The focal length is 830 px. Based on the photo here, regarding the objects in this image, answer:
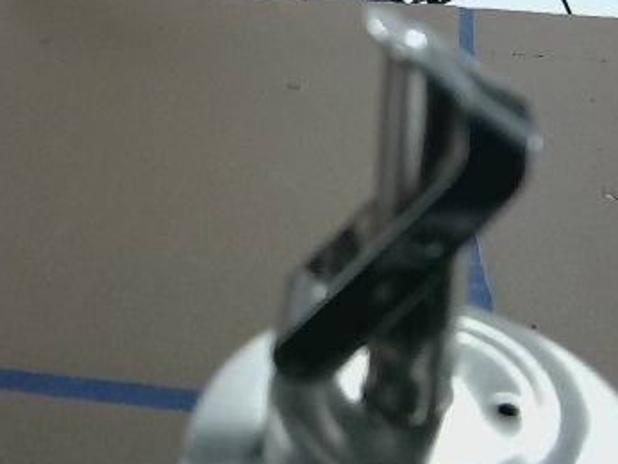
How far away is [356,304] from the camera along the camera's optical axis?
0.115 metres

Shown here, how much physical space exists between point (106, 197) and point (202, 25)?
21.7 centimetres

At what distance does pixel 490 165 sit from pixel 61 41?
504 millimetres

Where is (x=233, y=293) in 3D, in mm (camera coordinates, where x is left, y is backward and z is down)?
(32, -357, 26)

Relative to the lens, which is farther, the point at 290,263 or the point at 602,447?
the point at 290,263

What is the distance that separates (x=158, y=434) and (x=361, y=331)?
20.1cm

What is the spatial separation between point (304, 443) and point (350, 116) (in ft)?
1.229

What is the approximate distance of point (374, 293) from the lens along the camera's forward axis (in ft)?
0.371

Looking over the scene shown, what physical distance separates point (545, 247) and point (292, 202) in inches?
4.87

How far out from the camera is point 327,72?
52.8cm

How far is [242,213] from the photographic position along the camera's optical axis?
1.322 feet

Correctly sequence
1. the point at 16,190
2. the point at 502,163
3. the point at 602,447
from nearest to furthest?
the point at 502,163 → the point at 602,447 → the point at 16,190

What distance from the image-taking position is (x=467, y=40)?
0.571 metres

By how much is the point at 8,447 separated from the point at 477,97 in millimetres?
243

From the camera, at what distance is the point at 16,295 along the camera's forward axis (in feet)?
1.157

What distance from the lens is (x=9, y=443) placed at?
0.293m

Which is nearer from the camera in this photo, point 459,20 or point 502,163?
point 502,163

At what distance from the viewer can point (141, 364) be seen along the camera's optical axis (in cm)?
32.3

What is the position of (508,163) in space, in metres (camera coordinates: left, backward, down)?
(-0.025, -0.103, -0.009)

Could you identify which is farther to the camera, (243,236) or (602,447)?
(243,236)

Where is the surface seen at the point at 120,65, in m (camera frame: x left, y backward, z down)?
(0.122, -0.529, -0.108)

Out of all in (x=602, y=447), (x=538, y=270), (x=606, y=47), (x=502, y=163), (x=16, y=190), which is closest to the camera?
(x=502, y=163)

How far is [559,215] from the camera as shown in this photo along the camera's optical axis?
16.08 inches
